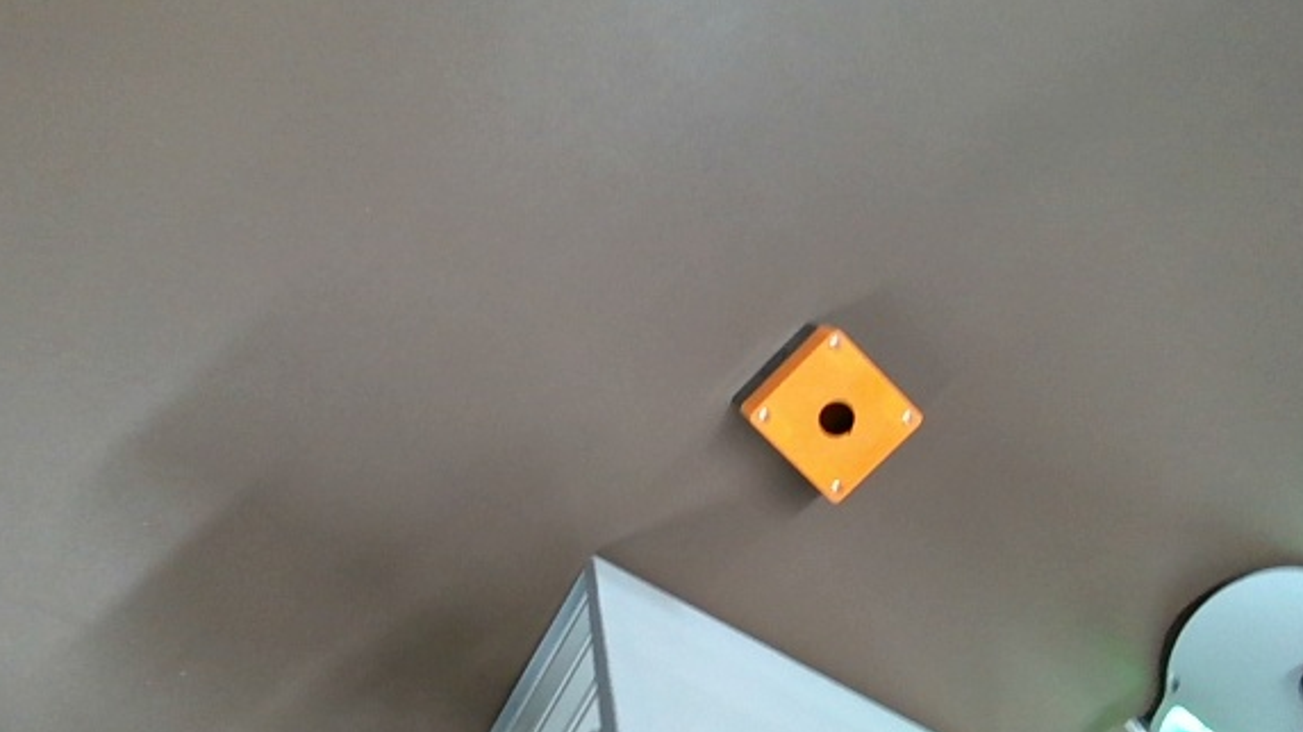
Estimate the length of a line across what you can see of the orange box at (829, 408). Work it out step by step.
Actual size ≈ 7.3 cm
Endpoints: (784, 454), (875, 364)
Size in the image = √((875 - 784)² + (454 - 364)²) = 128 px
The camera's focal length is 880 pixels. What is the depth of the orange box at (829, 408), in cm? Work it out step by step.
Depth = focal length · actual size / size in the image = 880 · 7.3 / 128 = 50.2 cm
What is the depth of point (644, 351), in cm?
56.5
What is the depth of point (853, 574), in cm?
60.7
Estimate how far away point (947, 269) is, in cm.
55.7
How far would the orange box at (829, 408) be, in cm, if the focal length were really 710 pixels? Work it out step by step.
Depth = focal length · actual size / size in the image = 710 · 7.3 / 128 = 40.5 cm
